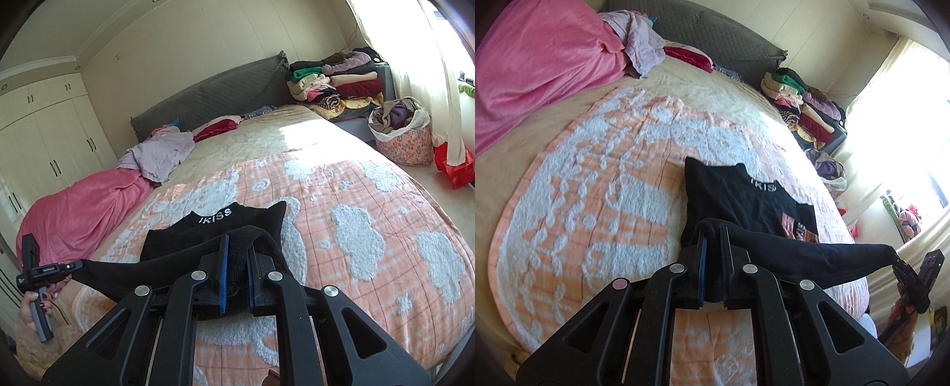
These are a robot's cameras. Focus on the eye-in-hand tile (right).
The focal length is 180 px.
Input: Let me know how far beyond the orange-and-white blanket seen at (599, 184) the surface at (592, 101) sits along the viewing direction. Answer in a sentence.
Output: With the orange-and-white blanket seen at (599, 184) set to zero depth, the surface at (592, 101) sits at 0.13 m.
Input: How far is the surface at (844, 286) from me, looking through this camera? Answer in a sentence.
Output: The distance from the camera to the surface at (844, 286) is 0.37 m.
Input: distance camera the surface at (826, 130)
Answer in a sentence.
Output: From the lens, the surface at (826, 130) is about 1.65 m away.
